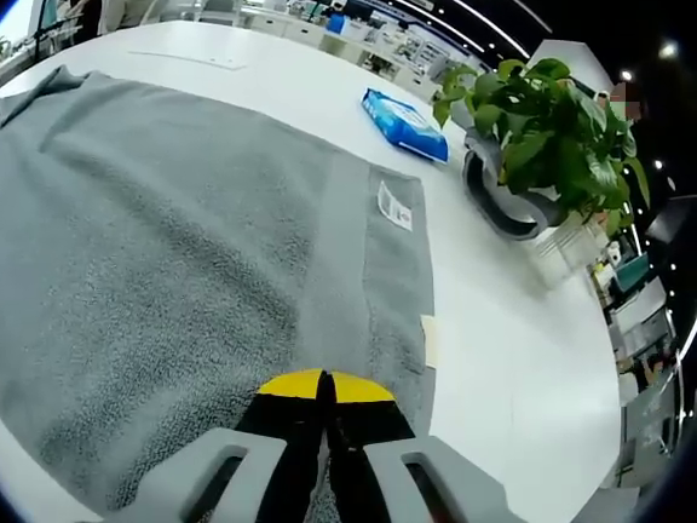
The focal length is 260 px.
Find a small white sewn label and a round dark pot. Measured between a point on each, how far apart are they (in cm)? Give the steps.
Small white sewn label: pixel (396, 205), depth ≈ 22.0 cm
Round dark pot: pixel (495, 200), depth ≈ 31.5 cm
Difference across the image ≈ 19.9 cm
Depth difference = 31.5 - 22.0 = 9.5 cm
Total distance = sqrt(difference across the image^2 + depth difference^2) = sqrt(19.9^2 + 9.5^2) = 22.1 cm
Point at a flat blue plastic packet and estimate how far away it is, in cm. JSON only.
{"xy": [407, 122], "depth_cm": 32.1}
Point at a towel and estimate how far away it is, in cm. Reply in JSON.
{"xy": [140, 245], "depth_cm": 10.9}
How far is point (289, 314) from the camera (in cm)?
12.2
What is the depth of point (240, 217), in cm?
14.7
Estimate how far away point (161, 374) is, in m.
0.081
